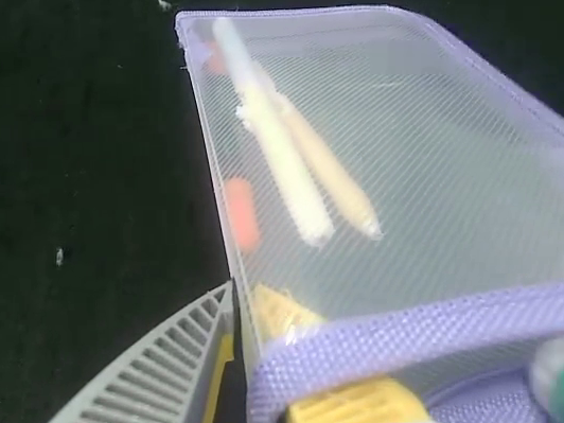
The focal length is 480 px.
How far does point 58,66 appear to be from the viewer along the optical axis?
248mm

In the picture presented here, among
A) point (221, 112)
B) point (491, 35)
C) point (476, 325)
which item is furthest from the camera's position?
point (491, 35)

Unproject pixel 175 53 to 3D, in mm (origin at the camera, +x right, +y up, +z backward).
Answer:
(-54, 81, -250)

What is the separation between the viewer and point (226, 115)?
0.640 ft

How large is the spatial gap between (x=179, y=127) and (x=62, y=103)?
59 millimetres

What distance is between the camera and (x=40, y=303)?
0.239 m

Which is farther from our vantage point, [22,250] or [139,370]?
[22,250]

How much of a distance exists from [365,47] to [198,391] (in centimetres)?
18.0

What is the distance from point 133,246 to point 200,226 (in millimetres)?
35

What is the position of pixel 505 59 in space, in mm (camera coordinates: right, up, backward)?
(124, 84, -269)

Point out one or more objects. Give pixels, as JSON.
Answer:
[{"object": "pouch", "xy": [420, 184]}]

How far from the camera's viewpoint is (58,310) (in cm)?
24.0

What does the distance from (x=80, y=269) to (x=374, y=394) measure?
7.89 inches

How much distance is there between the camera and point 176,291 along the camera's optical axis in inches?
9.65

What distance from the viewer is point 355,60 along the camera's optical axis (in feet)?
0.717

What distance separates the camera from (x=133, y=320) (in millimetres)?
242

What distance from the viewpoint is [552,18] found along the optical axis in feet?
0.895

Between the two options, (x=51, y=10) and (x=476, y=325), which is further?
(x=51, y=10)
